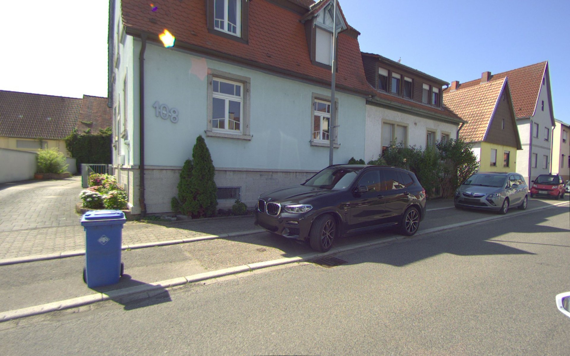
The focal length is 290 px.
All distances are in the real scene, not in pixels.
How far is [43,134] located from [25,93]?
24.1 ft

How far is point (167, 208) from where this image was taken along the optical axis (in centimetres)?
806

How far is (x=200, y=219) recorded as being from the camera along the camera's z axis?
767 centimetres

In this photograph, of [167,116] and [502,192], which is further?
[502,192]

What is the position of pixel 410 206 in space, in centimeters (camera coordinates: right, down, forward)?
(308, 63, 730)

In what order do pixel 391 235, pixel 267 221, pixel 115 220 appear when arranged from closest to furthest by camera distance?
pixel 115 220
pixel 267 221
pixel 391 235

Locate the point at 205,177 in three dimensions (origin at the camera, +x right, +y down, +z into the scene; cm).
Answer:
(-224, -6, 803)

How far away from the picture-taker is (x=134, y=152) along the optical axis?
7581mm

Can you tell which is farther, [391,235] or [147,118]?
[147,118]

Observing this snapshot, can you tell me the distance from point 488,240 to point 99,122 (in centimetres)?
4265

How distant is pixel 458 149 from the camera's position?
15.6 m

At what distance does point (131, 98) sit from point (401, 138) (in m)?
12.4

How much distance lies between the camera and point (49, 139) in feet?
112

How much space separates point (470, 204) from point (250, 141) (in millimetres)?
9157

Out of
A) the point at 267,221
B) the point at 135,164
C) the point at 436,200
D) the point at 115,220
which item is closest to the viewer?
the point at 115,220

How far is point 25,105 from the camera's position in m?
35.4

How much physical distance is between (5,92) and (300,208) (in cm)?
4709

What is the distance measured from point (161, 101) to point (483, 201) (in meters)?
12.0

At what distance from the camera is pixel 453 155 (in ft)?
50.1

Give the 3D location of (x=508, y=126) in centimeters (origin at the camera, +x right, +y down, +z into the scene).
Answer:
(1778, -415, 2346)

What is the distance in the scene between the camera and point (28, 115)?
34661mm

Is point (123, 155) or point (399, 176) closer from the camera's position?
point (399, 176)

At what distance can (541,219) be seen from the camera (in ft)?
32.2
